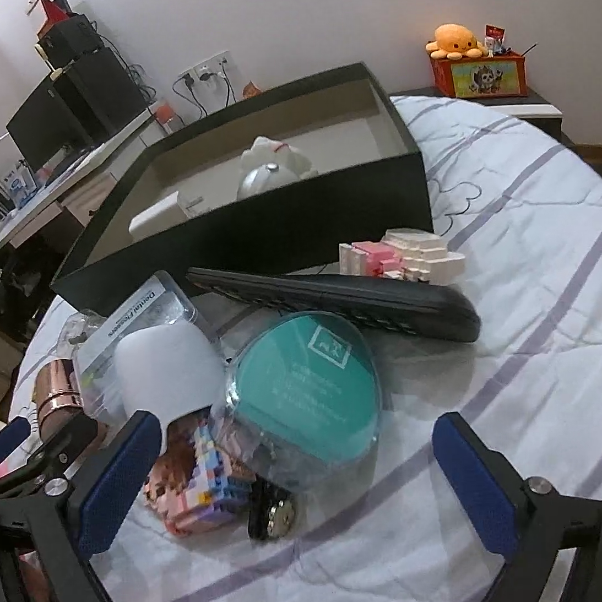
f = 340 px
Input: How much is the width of the teal lid? I need it in centimeters. Roughly is fine. Write numbers in words.
Output: five centimetres
Input: What is the Euclidean distance between the remote @ column 382, row 303 and the teal lid @ column 305, row 382? I need it in centimeters. Roughly is fine. Write numbers in words.
Output: four centimetres
Input: How far into the scene is the teal lid, counting from the camera? I need it in centimeters. Roughly is fine. Write numbers in words.
Output: eleven centimetres
Input: what is distance of the striped white bedspread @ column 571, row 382 to the camera
I need it in centimeters. Roughly is fine. Write numbers in words.
Output: ten centimetres
